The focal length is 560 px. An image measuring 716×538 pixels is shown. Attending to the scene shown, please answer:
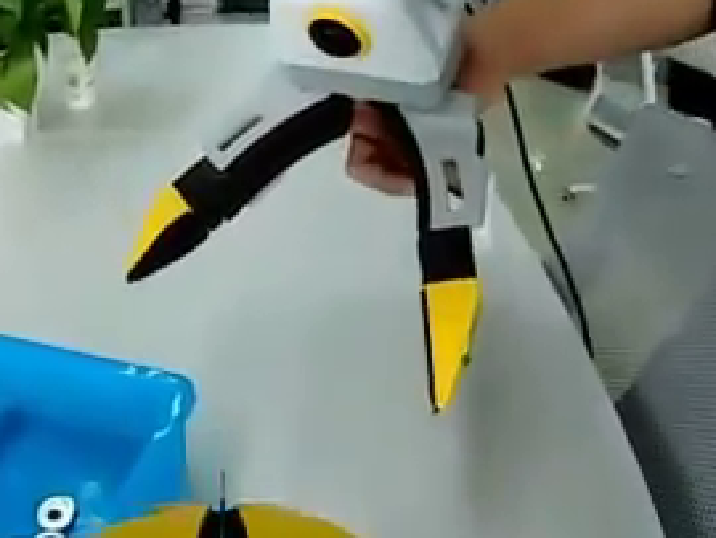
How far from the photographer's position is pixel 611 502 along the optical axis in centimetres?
25.1

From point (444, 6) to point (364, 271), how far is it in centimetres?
23.5

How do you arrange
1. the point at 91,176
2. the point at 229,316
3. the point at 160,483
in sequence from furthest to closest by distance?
the point at 91,176
the point at 229,316
the point at 160,483

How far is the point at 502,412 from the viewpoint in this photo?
0.304 meters

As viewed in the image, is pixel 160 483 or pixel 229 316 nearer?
pixel 160 483

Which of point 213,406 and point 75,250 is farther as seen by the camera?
point 75,250

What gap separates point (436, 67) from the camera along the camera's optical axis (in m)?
0.214

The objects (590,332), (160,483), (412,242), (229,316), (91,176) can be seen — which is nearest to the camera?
(160,483)

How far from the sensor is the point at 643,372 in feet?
1.126

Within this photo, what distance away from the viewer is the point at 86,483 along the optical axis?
22.5 cm

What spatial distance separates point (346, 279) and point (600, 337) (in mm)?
199

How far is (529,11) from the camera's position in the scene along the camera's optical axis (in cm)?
27.0

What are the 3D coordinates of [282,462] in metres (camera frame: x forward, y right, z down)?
(0.260, -0.034, 0.094)

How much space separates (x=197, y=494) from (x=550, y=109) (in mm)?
4343

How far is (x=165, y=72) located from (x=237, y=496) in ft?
3.093

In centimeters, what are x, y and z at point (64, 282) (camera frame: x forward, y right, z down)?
(36.4, -21.0, 1.1)

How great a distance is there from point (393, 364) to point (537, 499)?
0.396 ft

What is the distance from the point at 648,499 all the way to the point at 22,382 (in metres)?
0.335

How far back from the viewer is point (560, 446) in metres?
0.284

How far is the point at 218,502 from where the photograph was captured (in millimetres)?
233

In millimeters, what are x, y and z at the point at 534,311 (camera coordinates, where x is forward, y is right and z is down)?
(392, 129, 30)

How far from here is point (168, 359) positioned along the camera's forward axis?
313 mm

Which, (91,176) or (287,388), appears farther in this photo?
(91,176)
